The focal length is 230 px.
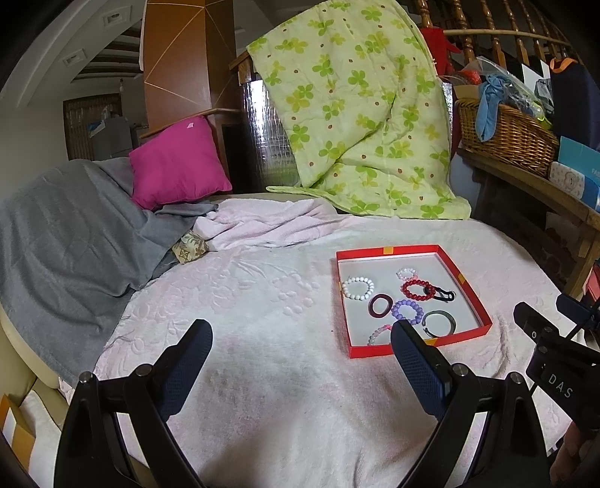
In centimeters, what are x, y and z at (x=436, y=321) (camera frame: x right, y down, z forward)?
(24.1, 11.2, 34.3)

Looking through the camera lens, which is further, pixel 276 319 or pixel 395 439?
pixel 276 319

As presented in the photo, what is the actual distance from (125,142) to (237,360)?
4.59 meters

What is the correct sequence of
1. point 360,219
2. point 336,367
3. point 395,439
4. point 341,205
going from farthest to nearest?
point 341,205
point 360,219
point 336,367
point 395,439

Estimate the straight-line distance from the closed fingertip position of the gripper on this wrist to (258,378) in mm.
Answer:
231

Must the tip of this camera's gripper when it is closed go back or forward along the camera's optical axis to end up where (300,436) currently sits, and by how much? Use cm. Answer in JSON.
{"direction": "forward", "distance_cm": 9.4}

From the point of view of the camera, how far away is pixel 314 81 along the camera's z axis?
0.79 meters

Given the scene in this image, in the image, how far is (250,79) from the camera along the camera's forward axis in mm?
860

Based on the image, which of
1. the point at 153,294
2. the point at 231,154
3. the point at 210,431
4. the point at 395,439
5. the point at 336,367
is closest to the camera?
the point at 395,439

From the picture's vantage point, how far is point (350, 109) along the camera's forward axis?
79.6cm

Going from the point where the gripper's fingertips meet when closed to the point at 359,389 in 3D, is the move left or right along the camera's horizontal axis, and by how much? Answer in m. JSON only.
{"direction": "right", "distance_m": 0.083}

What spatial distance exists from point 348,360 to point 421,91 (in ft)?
3.57

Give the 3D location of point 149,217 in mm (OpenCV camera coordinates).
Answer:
(-484, -129, 620)

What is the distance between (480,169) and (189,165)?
1353 mm

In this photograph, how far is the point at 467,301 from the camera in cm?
36.4

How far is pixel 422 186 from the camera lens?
2.704ft

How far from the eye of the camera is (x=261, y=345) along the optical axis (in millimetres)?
355

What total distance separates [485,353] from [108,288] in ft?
2.81

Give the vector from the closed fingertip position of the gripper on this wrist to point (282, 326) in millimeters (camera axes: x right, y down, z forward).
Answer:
(-30, 85, 257)

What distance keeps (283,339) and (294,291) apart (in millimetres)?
120

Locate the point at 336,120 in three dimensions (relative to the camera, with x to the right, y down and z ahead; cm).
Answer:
(15.5, -57.5, 83.6)

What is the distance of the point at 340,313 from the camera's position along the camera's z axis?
0.40 metres

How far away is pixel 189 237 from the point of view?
0.66 meters

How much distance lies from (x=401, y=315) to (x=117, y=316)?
2.081 ft

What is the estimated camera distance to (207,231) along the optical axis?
2.269ft

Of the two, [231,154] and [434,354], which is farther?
[231,154]

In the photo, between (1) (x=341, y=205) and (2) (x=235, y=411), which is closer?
(2) (x=235, y=411)
